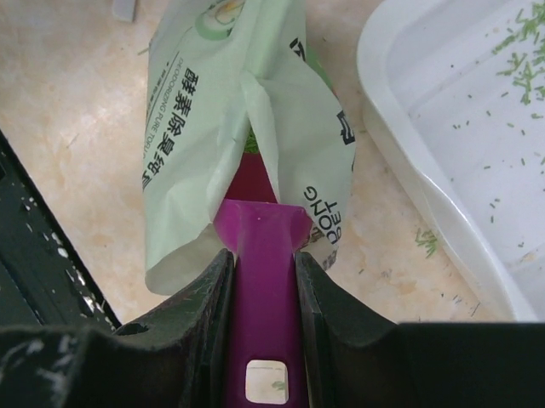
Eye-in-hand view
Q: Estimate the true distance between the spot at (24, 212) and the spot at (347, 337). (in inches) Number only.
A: 16.7
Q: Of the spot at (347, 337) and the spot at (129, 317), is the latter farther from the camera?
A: Yep.
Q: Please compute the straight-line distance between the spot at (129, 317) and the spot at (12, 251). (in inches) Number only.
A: 5.6
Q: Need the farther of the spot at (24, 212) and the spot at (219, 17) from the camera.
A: spot at (24, 212)
